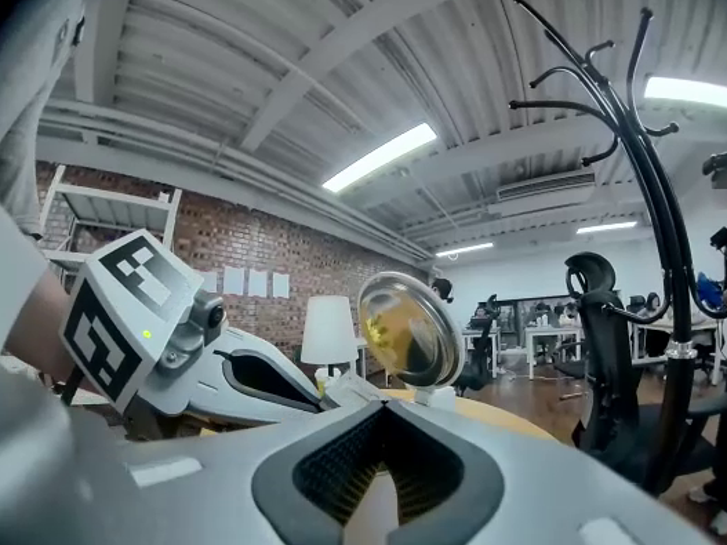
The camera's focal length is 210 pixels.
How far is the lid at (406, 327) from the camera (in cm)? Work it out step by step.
Actual span ≈ 12.2 cm
Endpoints: (376, 275), (441, 387)
Span in the image = √((441 - 376)² + (387 - 275)²) = 129 px
Depth = focal length · actual span / span in the image = 210 · 12.2 / 129 = 19.9 cm
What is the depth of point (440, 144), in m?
2.016
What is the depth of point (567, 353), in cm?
269.5
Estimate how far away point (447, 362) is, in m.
0.167
